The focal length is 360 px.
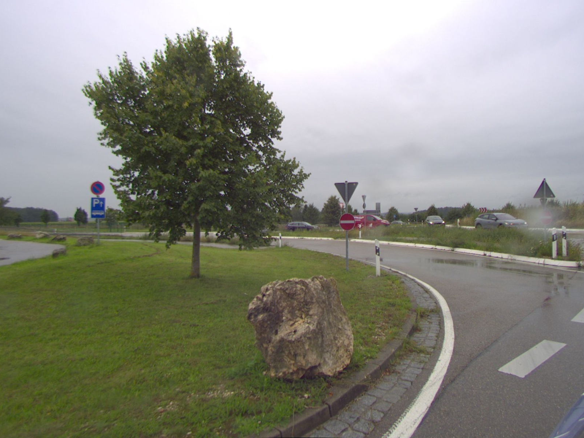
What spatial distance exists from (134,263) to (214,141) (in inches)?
204

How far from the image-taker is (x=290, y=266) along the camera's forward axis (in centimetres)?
1351

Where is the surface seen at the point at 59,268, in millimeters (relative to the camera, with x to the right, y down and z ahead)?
(-5557, 1134, 8859)

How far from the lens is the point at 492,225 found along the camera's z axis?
2381cm

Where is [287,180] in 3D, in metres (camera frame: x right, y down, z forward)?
(-0.12, -0.95, 9.28)

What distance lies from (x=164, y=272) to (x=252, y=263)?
4.45 meters

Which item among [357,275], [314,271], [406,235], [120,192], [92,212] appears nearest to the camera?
[120,192]

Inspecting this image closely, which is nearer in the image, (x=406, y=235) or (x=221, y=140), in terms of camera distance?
(x=221, y=140)

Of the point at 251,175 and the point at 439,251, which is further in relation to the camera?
the point at 439,251

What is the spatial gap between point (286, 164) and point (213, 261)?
619 cm

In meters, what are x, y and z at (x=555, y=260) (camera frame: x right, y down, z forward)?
(9.45, 1.44, 12.70)

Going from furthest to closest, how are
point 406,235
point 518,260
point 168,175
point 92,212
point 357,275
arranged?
point 406,235
point 92,212
point 518,260
point 357,275
point 168,175

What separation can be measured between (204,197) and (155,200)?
37.6 inches

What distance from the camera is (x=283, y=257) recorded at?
17.2 meters

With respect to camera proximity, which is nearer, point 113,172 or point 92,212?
point 113,172

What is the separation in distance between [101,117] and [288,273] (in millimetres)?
6422

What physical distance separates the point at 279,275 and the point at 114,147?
5428 millimetres

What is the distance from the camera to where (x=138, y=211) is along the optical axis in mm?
6921

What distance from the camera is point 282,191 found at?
30.7ft

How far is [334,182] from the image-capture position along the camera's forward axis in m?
12.5

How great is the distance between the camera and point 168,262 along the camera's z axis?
1193 centimetres

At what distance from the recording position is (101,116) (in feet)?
24.9

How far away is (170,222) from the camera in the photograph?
25.5 ft
